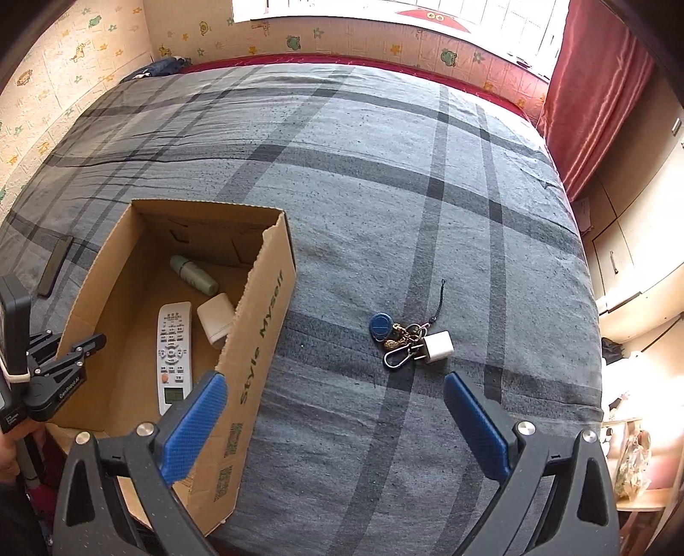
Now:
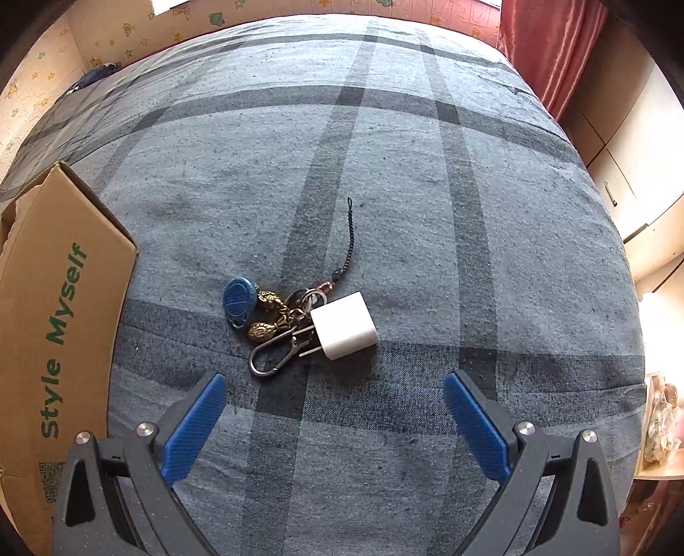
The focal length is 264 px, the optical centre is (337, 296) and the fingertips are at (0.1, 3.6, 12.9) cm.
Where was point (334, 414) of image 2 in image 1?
[427, 390]
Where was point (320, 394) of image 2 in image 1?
[421, 379]
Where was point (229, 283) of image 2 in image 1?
[375, 315]
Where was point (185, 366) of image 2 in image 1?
[344, 360]
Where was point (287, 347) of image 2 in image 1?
[404, 354]
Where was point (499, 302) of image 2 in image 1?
[507, 344]
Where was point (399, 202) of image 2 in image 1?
[464, 282]
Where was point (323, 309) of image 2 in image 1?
[430, 337]
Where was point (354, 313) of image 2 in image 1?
[444, 341]
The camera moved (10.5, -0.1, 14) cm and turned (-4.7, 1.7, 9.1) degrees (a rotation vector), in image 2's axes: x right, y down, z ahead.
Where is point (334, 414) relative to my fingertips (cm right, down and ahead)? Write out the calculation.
Match in image 1: (427, 390)
Lens distortion: too large to triangulate
Depth ≈ 13.7 cm
Right of the camera ≈ -0.2 cm
Down from the camera ≈ 6.6 cm
From the fingertips = (right, down, depth) - fingertips = (-0.2, 6.6, 13.7) - (0.1, 3.6, 12.9) = (-0.3, 3.0, 0.8) cm
Is that point where the fingertips would close? no
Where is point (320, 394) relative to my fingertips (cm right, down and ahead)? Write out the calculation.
Match in image 1: (421, 379)
Lens distortion: too large to triangulate
Depth ≈ 14.1 cm
Right of the camera ≈ -1.0 cm
Down from the camera ≈ 5.5 cm
From the fingertips = (right, down, depth) - fingertips = (-1.0, 5.5, 14.1) - (0.1, 3.6, 12.9) = (-1.1, 1.9, 1.2) cm
Is that point where the fingertips would close? no
